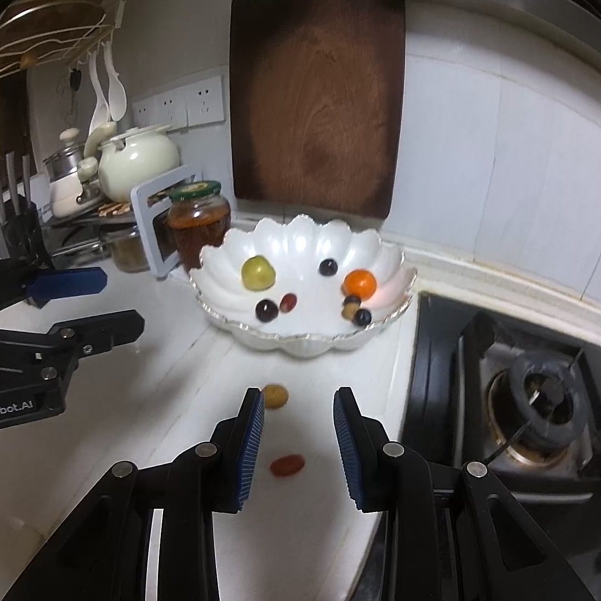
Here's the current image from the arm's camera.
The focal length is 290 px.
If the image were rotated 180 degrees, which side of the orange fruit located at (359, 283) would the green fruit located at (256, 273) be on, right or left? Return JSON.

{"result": "right"}

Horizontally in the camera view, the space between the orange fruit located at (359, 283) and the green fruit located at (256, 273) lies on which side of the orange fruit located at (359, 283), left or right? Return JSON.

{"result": "left"}

